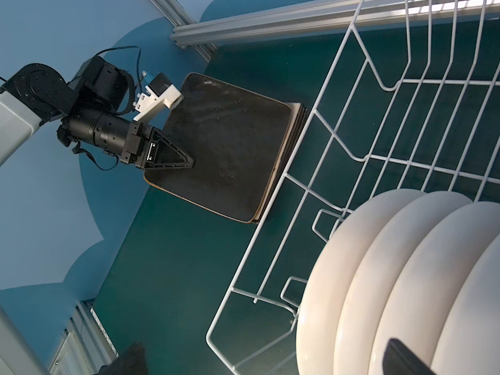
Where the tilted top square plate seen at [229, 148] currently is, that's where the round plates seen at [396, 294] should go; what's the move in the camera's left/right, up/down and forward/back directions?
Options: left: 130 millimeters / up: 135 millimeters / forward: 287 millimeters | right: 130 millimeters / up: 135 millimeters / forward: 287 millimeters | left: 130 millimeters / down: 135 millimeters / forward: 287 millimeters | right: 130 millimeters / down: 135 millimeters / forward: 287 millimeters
left: 130 millimeters / up: 135 millimeters / forward: 287 millimeters
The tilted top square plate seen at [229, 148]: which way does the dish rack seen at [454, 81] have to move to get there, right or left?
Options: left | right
left
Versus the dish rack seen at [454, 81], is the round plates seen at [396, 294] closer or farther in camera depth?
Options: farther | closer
closer
